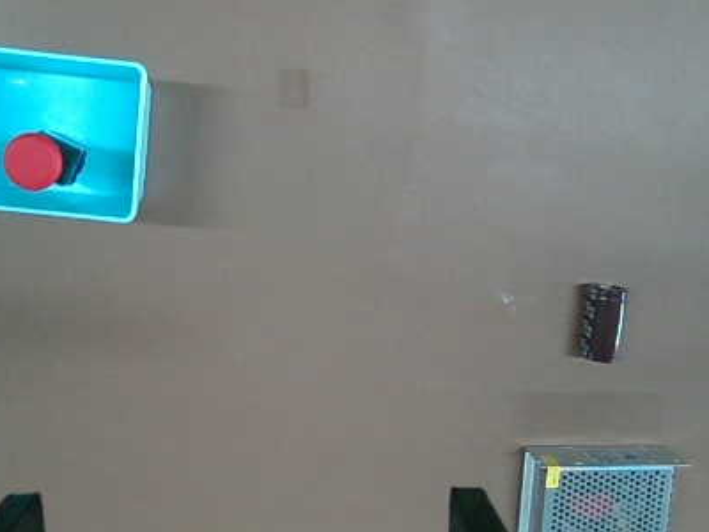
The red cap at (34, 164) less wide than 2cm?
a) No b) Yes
a)
